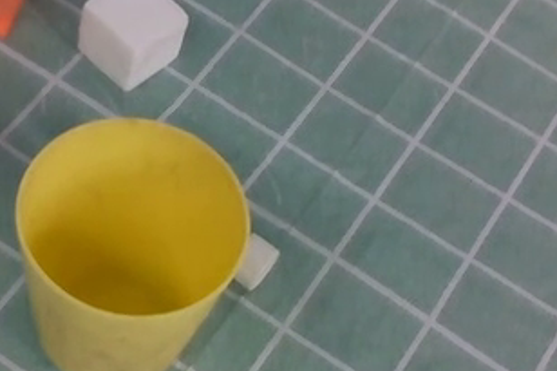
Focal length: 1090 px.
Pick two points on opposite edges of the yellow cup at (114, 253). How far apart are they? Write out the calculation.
Real span ~ 7.9 cm
Edge pixels: (26, 271), (249, 228)
Span in the image = sqrt((249 - 26)**2 + (271 - 228)**2) = 227 px
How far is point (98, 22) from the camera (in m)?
0.48
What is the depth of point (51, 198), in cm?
39.2
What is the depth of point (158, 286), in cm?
44.4
